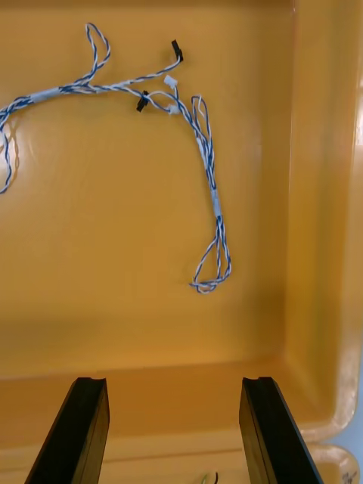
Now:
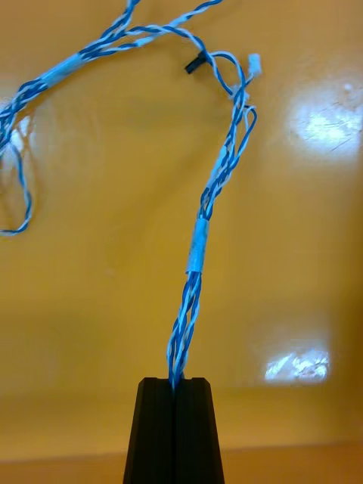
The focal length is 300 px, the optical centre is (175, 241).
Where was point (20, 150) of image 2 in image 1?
[8, 137]
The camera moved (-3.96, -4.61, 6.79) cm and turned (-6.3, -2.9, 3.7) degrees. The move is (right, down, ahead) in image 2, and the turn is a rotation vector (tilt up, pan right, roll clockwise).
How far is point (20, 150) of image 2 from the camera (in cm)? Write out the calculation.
Same point in image 1: (8, 137)
Lens distortion: small
Corrected for the turn = (8, 137) rotated by (6.3, 2.9, -3.7) degrees = (13, 113)
Disparity in y = 113 - 150 = -37 px
Pixels from centre = 113 - 241 = -128 px
Depth = (focal length * move down - pixels from centre * move ahead) / disparity = (300 * (-4.61) - (-128) * 6.79) / (-37) = (-1383 - (-869.12)) / (-37) = -513.88 / (-37) = 13.9 cm
